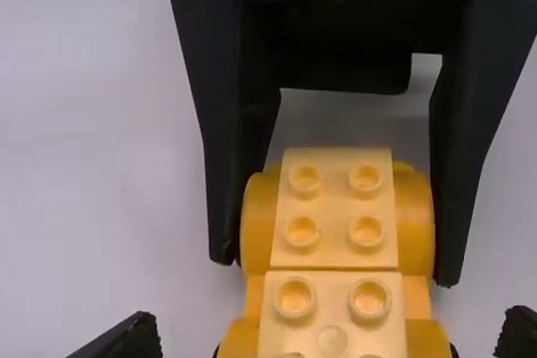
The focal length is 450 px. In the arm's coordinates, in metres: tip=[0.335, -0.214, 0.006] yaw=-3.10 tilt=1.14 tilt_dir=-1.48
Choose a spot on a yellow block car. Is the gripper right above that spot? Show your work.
Yellow block car: at (330, 339)
Spot straight below the gripper: (331, 337)
Gap right in the picture ≈ 0.000 m
Gap up in the picture ≈ 0.000 m
Picture right, in the arm's axes = (cos(yaw), sin(yaw)) = (cos(-3.10), sin(-3.10)) = (-0.999, -0.042)
Picture up, in the arm's axes = (-sin(yaw), cos(yaw)) = (0.042, -0.999)
Move = gap right · picture right + gap up · picture up = 0.000 · (-0.999, -0.042) + 0.000 · (0.042, -0.999) = (0.000, 0.000) m
Goal = tip + move = (0.335, -0.214) + (0.000, 0.000) = (0.335, -0.214) m
Distance to move = √(0.000² + 0.000²) = 0.000 m
Lined up (within 0.02 m)? 0.000 < 0.02, so yes
